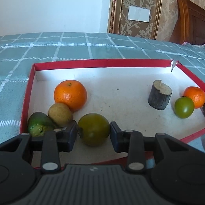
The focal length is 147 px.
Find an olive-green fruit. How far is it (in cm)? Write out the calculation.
Pixel: (93, 129)
Endpoints: (79, 132), (109, 126)
Span in the image = √((109 − 79)² + (132 − 126)²) = 31 px
Real span ≈ 3.0 cm
Distance from the camera = focal length × real span / span in the image = 147 × 3.0 / 31 = 14.2 cm
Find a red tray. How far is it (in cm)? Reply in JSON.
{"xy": [103, 61], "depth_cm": 27.2}
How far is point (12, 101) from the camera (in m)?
0.202
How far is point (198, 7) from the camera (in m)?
0.977
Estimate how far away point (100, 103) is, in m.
0.215
